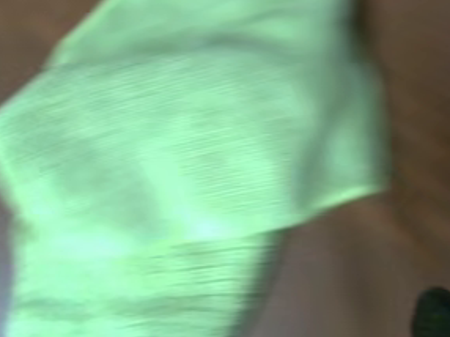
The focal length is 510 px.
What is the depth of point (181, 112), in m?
0.25
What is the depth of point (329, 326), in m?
0.25
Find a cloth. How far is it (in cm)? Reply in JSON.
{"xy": [188, 134], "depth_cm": 24.5}
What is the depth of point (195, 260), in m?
0.25
